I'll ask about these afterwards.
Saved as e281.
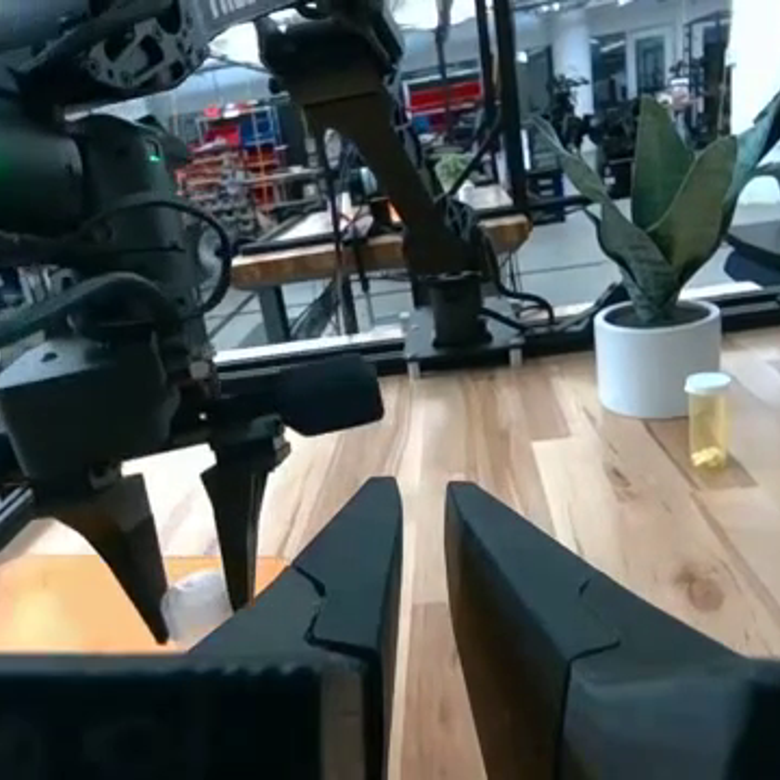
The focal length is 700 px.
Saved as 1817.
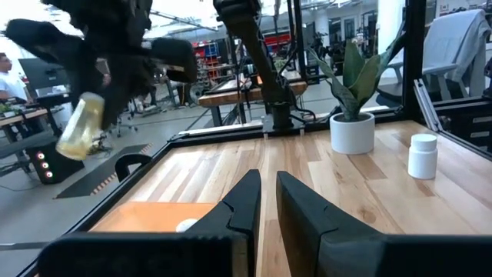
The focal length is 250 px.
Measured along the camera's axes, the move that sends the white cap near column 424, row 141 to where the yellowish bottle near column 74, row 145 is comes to 45.3 centimetres left, 0.3 centimetres down and 17.5 centimetres back.
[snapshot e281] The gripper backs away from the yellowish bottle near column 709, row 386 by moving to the left.
